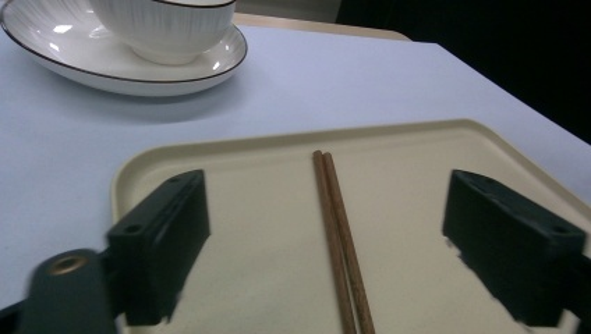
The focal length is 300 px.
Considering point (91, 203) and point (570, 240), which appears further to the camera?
point (91, 203)

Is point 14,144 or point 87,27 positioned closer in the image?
point 14,144

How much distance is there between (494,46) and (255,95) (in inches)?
40.51

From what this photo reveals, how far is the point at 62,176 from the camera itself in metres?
0.173

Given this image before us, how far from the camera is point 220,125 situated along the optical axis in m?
0.243

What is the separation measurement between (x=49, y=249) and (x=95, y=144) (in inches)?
3.03

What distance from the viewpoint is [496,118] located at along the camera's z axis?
16.18 inches

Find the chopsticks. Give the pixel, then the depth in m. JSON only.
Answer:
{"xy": [335, 224], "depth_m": 0.195}

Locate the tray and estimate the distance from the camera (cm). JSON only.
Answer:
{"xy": [244, 183], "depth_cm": 20.2}

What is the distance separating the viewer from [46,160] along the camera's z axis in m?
0.178

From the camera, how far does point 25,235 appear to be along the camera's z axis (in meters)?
0.145

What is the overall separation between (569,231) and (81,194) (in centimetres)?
20.6

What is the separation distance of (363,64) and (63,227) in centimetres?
37.9

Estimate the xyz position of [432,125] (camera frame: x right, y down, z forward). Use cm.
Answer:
(14.5, -4.4, 31.9)

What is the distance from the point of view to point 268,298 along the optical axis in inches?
6.02

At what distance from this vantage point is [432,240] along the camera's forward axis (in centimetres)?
21.3

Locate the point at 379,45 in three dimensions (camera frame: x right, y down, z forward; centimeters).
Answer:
(13.8, -20.1, 49.5)

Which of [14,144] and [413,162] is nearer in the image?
[14,144]

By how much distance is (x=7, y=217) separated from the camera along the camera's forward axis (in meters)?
0.149
